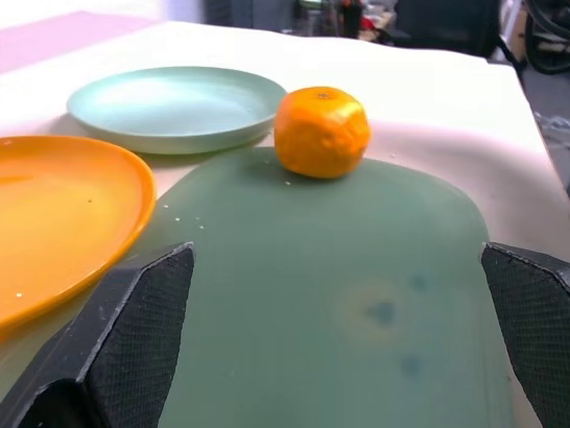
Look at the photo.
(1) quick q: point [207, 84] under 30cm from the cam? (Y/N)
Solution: N
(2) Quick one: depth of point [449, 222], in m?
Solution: Roughly 0.261m from the viewpoint.
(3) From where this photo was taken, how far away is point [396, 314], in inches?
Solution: Its depth is about 7.8in.
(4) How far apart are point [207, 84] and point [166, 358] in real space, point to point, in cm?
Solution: I'd say 40.5cm.
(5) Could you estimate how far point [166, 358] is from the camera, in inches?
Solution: It's roughly 3.2in from the lens.
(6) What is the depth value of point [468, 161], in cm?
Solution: Close to 33.6cm.
